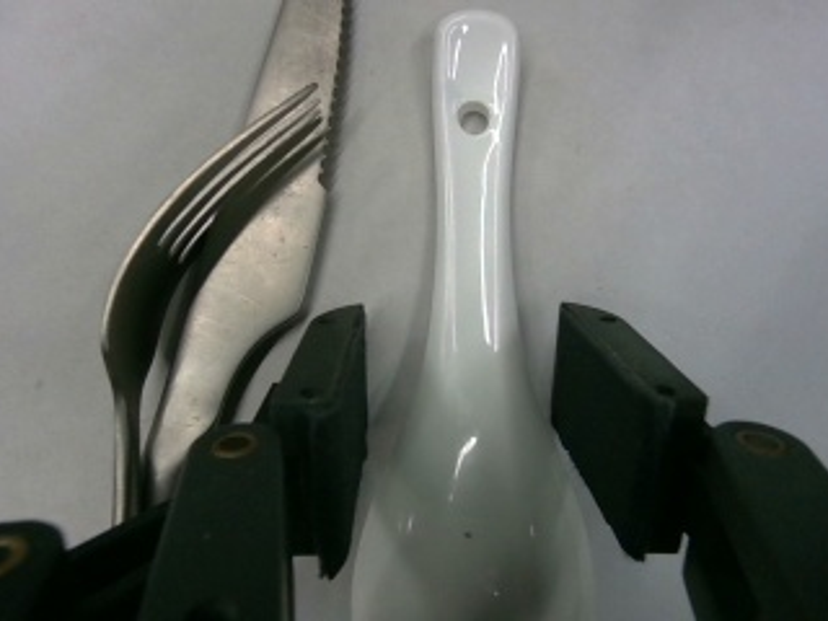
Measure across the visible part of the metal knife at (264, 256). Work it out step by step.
Actual size ≈ 2.0 cm
Endpoints: (207, 240), (309, 269)
Size in pixels = sqrt((309 - 207)^2 + (269 - 240)^2) = 106 px
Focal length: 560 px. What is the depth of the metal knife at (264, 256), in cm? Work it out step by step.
Distance = focal length * actual size / size in pixels = 560 * 2.0 / 106 = 10.6 cm
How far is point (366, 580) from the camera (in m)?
0.09
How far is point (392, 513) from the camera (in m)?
0.09
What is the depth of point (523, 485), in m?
0.09
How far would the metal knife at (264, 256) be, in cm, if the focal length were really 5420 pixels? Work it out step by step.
Distance = focal length * actual size / size in pixels = 5420 * 2.0 / 106 = 102.3 cm
